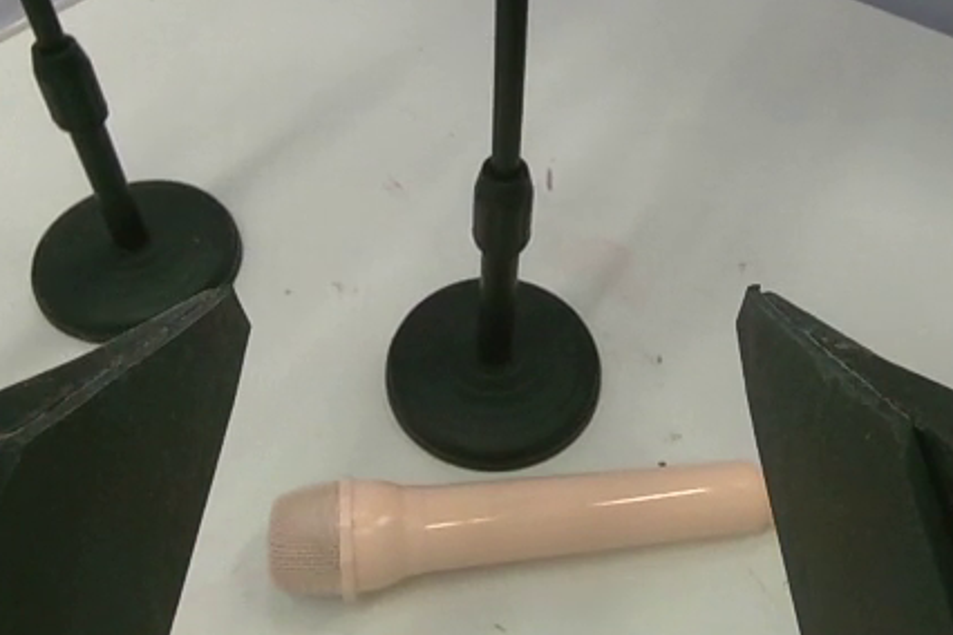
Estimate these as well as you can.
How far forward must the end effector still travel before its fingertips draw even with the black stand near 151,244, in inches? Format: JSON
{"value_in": 8.2}
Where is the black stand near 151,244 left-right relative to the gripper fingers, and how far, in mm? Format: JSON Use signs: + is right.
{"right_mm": -200}
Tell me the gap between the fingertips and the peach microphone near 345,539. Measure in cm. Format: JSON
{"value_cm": 23.7}
